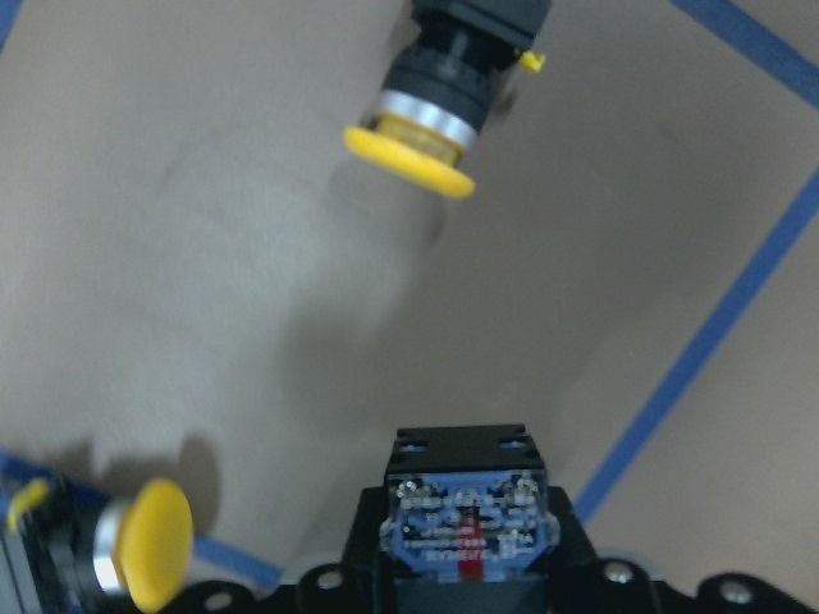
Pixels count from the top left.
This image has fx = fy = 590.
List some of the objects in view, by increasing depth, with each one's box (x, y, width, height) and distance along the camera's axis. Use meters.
- yellow push button switch: [344, 127, 131, 73], 0.151 m
- yellow push button switch: [114, 478, 79, 136], 0.178 m

